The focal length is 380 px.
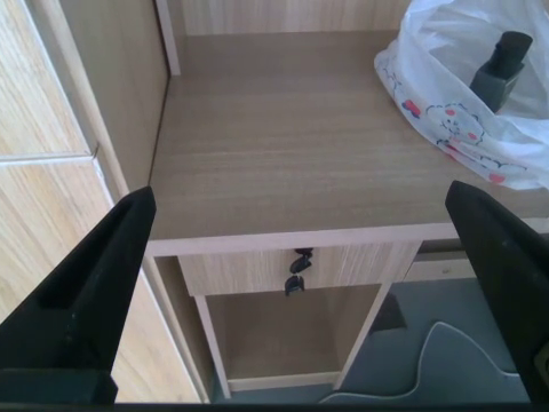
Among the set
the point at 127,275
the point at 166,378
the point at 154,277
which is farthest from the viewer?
the point at 166,378

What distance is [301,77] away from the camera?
612 millimetres

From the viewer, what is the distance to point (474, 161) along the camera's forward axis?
0.463 meters

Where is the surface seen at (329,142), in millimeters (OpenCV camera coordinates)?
(75, -84, 505)

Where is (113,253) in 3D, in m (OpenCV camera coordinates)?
(-0.042, 0.012, 0.095)

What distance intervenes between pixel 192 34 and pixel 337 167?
1.392 ft

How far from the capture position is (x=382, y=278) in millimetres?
527

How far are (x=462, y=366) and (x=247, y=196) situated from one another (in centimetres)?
92.3

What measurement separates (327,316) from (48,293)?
916 mm

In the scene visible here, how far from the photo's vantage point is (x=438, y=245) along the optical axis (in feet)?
1.665

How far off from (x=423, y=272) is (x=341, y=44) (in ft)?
1.413

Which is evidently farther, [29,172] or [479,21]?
[479,21]

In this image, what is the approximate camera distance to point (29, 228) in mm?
371

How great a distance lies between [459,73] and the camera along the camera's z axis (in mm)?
613

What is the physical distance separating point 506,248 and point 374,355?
104.6 centimetres

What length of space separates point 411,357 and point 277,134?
2.713 ft

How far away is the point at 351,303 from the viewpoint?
0.740 meters

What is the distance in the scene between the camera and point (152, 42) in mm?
508

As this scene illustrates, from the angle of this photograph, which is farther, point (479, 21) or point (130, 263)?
point (479, 21)

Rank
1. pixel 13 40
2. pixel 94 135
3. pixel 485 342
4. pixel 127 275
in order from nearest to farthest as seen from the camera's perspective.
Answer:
pixel 127 275, pixel 13 40, pixel 94 135, pixel 485 342

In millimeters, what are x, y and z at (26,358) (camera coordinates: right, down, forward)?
(-46, 28, 67)

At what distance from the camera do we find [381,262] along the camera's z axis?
49.2cm

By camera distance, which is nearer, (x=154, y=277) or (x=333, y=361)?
(x=154, y=277)
